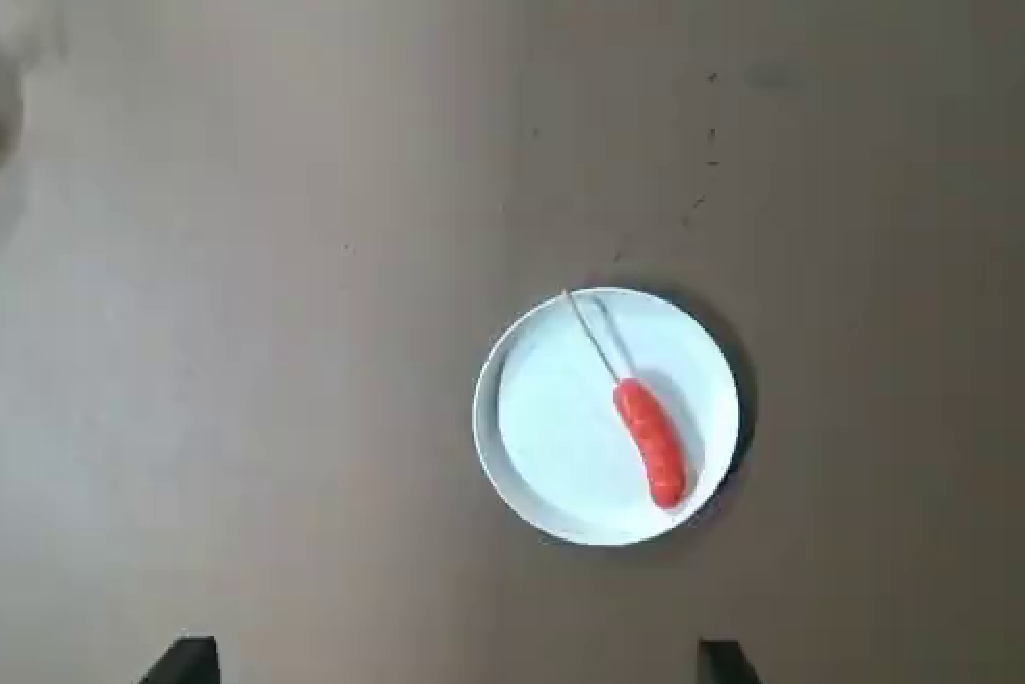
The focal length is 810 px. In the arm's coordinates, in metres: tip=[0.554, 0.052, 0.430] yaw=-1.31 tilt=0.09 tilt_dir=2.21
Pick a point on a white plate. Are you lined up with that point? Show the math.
White plate: at (558, 454)
Where the gripper would land: (546, 354)
Gap right in the picture ≈ 0.008 m
Gap up in the picture ≈ -0.072 m
Picture right, in the arm's axes = (cos(yaw), sin(yaw)) = (cos(-1.31), sin(-1.31)) = (0.258, -0.966)
Picture up, in the arm's axes = (-sin(yaw), cos(yaw)) = (0.966, 0.258)
Move = gap right × picture right + gap up × picture up = 0.008 × (0.258, -0.966) + (-0.072) × (0.966, 0.258) = (-0.067, -0.026) m
New position = tip + move = (0.554, 0.052) + (-0.067, -0.026) = (0.487, 0.026) m
Distance to move = √((-0.067)² + (-0.026)²) = 0.072 m
Lined up (within 0.02 m)? 0.072 ≥ 0.02, so no
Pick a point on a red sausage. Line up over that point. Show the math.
Red sausage: at (641, 412)
Where the gripper would land: (546, 354)
Gap right in the picture ≈ 0.064 m
Gap up in the picture ≈ -0.037 m
Picture right, in the arm's axes = (cos(yaw), sin(yaw)) = (cos(-1.31), sin(-1.31)) = (0.258, -0.966)
Picture up, in the arm's axes = (-sin(yaw), cos(yaw)) = (0.966, 0.258)
Move = gap right × picture right + gap up × picture up = 0.064 × (0.258, -0.966) + (-0.037) × (0.966, 0.258) = (-0.019, -0.071) m
New position = tip + move = (0.554, 0.052) + (-0.019, -0.071) = (0.535, -0.019) m
Distance to move = √((-0.019)² + (-0.071)²) = 0.073 m
Lined up before the move (within 0.02 m)? 0.073 ≥ 0.02, so no
